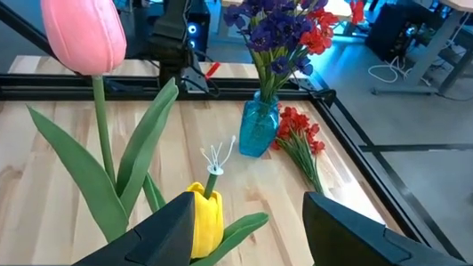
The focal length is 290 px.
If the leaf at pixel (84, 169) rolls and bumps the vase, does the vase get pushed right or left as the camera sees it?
Right

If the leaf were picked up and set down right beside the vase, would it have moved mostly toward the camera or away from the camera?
Away from the camera

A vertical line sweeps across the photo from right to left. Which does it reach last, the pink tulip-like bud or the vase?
The pink tulip-like bud

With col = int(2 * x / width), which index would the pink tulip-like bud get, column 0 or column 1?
Column 0

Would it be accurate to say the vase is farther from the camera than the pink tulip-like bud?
Yes

